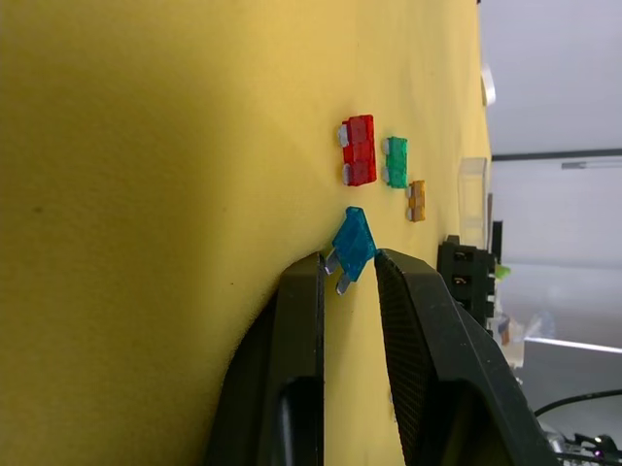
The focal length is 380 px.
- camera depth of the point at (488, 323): 261 mm
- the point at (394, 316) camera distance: 82 mm
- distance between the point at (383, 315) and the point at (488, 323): 202 mm
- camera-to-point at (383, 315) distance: 97 mm
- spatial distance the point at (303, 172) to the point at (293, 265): 23 mm
